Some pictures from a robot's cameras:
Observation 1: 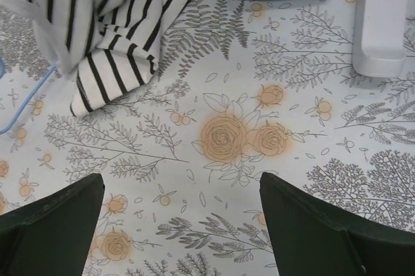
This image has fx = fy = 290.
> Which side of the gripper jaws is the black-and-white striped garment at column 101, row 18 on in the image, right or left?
Left
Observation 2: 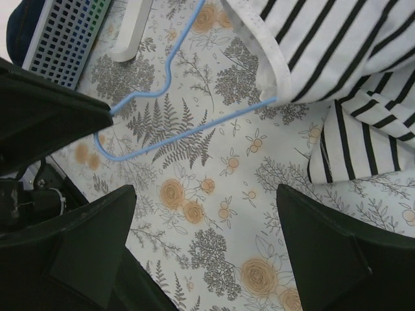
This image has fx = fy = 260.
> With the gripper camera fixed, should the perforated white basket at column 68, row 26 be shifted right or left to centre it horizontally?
Right
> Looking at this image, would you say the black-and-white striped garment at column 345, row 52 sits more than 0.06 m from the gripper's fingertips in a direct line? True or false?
True
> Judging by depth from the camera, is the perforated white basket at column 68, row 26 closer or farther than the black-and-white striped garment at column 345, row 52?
Farther
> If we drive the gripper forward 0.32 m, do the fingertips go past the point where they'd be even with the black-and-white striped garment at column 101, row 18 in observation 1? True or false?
True
